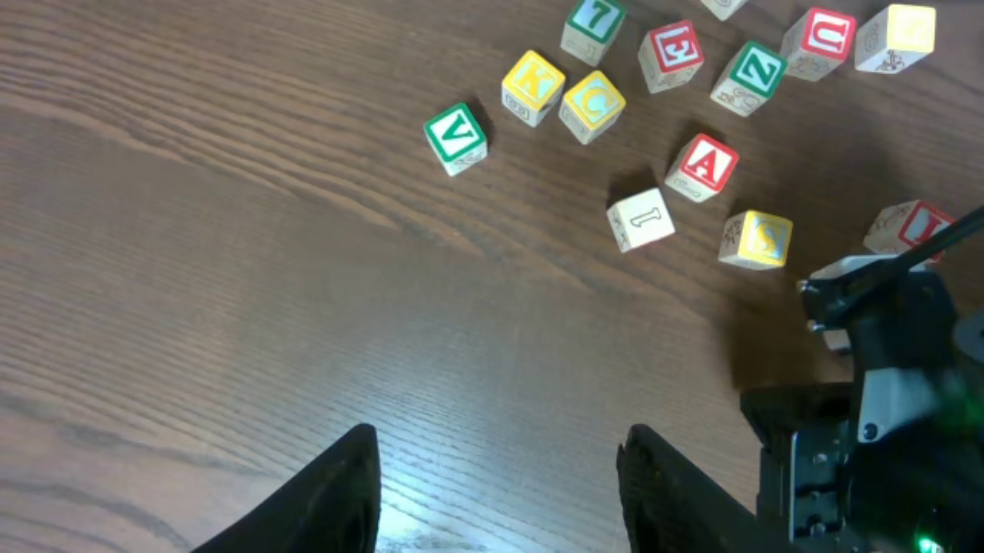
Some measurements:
Would the block at (706, 165) go between two walls 3 inches apart?
Yep.
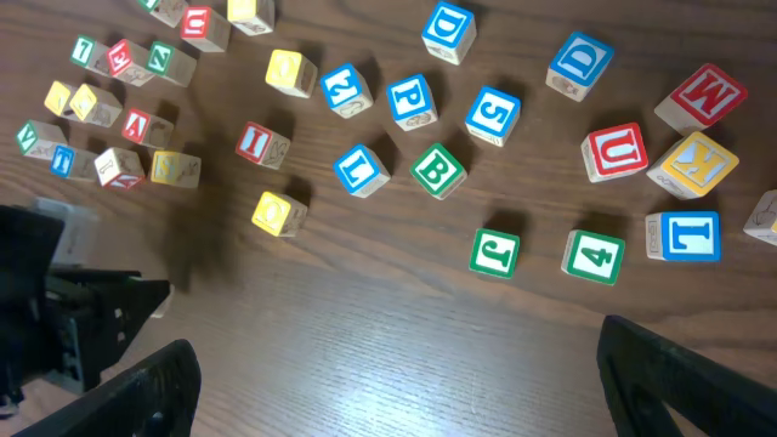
Would the yellow cube at (279, 213) go between two walls 1 inch apart?
Nope.
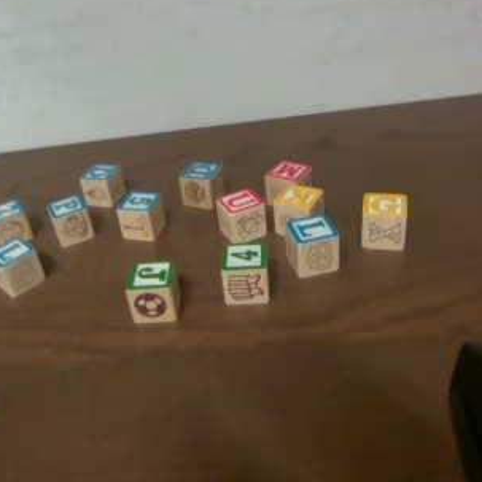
Would the green cube at (150, 290) go between two walls 0.91 inches apart?
Nope.
